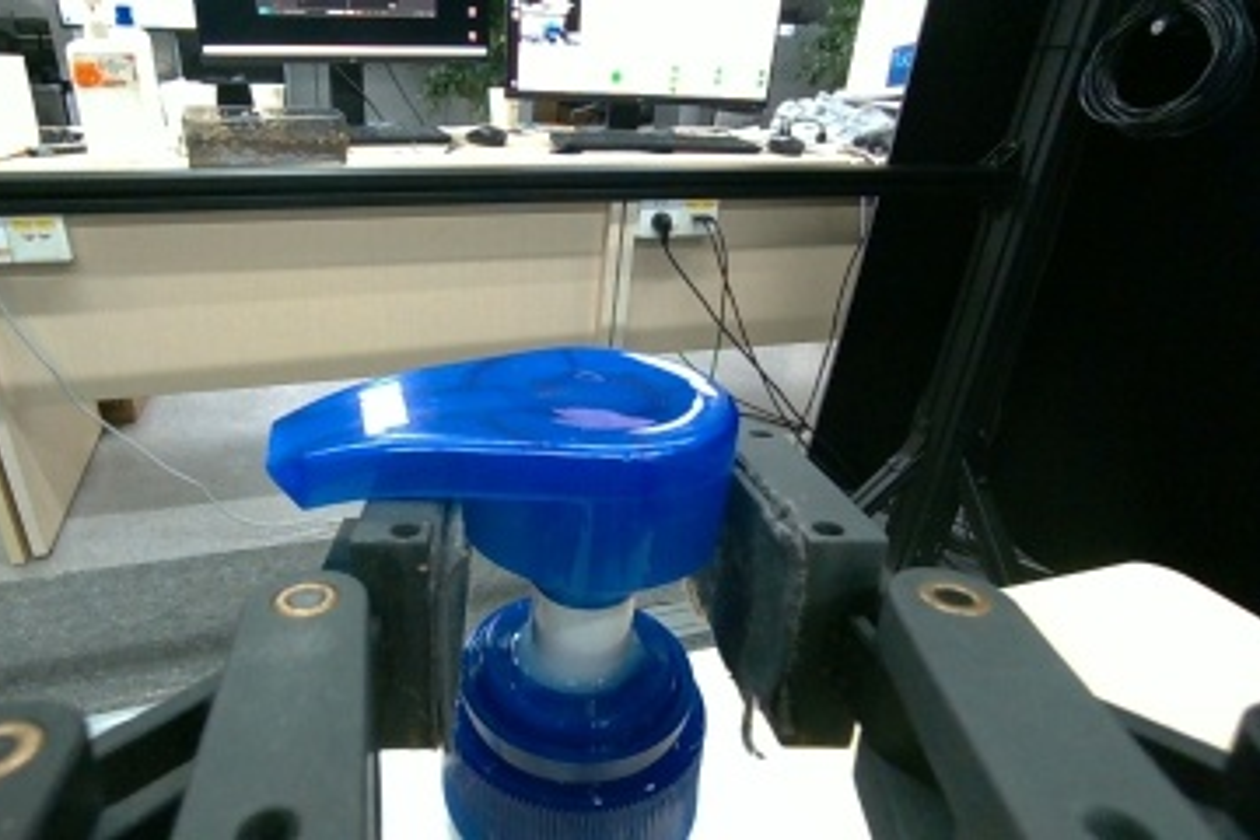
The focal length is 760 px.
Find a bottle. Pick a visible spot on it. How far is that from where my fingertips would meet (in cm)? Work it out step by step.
Where the fingertips would meet: at (585, 471), depth ~ 11.4 cm
Bottle: at (110, 61), depth ~ 115.6 cm
Forward = object depth - fingertip depth = 115.6 - 11.4 = 104.2 cm
Right of the fingertips ~ -64.0 cm
Down from the fingertips ~ -56.0 cm
Straight-line distance = sqrt(forward**2 + right**2 + down**2) = sqrt(104.2**2 + (-64.0)**2 + (-56.0)**2) = 134.5 cm
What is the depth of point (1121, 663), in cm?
43.2
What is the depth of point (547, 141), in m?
1.598
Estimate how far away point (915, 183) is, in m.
1.094
